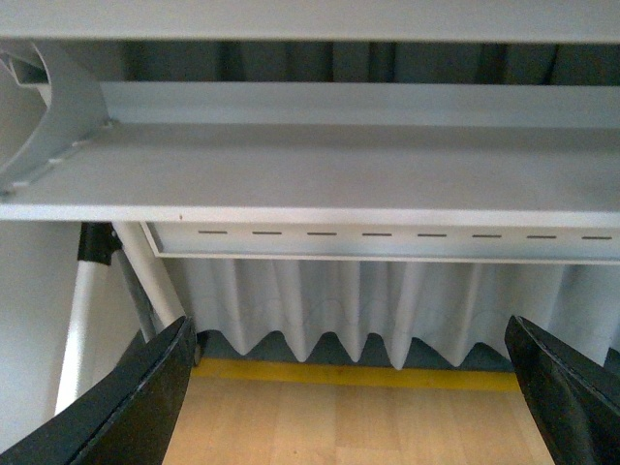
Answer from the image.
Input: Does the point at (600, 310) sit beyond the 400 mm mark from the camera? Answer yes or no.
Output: yes
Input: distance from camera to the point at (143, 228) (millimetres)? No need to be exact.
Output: 497 mm
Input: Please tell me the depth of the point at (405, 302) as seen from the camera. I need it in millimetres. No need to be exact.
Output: 719 mm
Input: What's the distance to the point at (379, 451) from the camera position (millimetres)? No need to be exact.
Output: 666 mm
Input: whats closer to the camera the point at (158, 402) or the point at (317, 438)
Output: the point at (158, 402)
